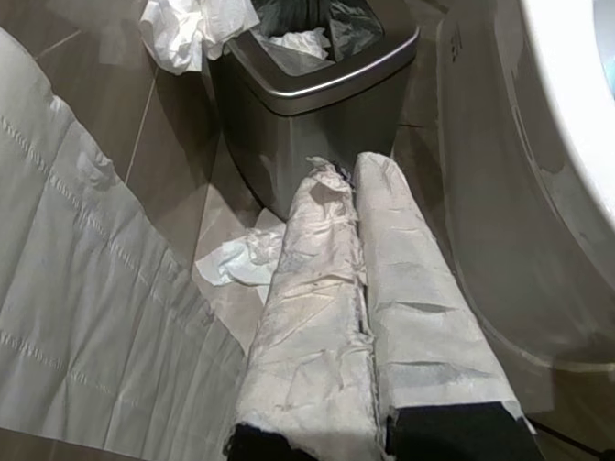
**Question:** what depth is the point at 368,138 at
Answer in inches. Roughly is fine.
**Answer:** 25 inches

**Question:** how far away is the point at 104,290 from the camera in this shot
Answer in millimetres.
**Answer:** 236 millimetres

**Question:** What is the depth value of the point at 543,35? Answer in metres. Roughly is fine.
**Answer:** 0.41 metres

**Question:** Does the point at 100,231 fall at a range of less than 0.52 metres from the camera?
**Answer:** Yes

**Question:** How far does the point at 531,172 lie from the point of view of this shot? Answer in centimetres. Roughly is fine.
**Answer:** 43 centimetres

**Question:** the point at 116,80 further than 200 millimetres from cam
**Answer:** Yes

